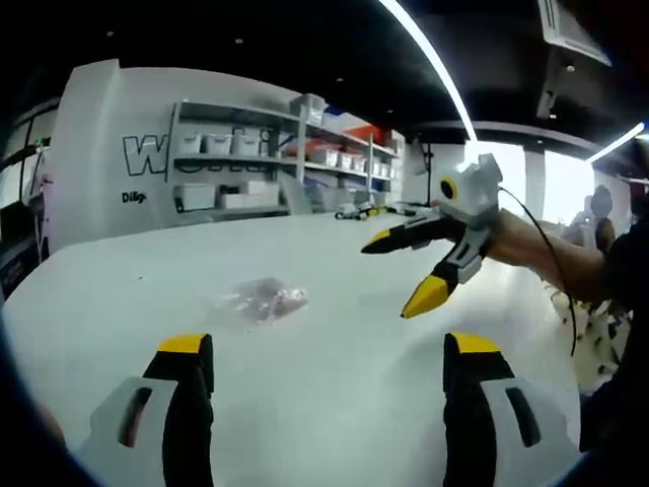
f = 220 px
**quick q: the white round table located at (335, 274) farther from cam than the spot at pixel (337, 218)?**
No

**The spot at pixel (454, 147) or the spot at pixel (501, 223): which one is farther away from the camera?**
The spot at pixel (454, 147)

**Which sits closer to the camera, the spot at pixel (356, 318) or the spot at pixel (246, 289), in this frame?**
The spot at pixel (356, 318)

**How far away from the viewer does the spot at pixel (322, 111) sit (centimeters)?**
Approximately 270.1 centimeters

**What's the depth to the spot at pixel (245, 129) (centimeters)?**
Approximately 248.6 centimeters

